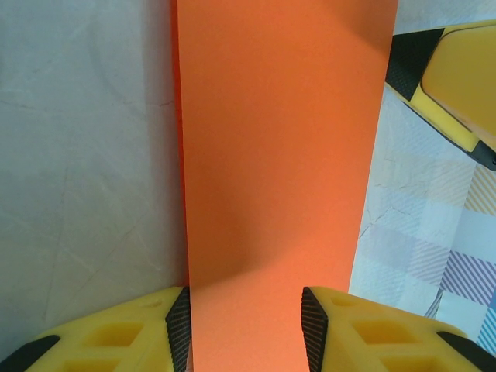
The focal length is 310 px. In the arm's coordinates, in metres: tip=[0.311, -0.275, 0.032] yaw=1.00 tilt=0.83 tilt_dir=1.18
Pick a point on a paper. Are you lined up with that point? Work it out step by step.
Paper: at (279, 155)
Where the gripper would land if lowered vertically: (224, 288)
Offset right in the picture: about 0.025 m
Offset up in the picture: about 0.040 m
Picture right, in the arm's axes = (cos(yaw), sin(yaw)) = (cos(1.00), sin(1.00)) = (0.540, 0.841)
Picture up, in the arm's axes = (-sin(yaw), cos(yaw)) = (-0.841, 0.540)
Move = offset right * picture right + offset up * picture up = 0.025 * (0.540, 0.841) + 0.040 * (-0.841, 0.540) = (-0.020, 0.043) m
New position = tip + move = (0.311, -0.275) + (-0.020, 0.043) = (0.291, -0.232) m
Distance to move = sqrt((-0.020)^2 + 0.043^2) = 0.047 m
Lined up (within 0.02 m)? 0.047 >= 0.02, so no
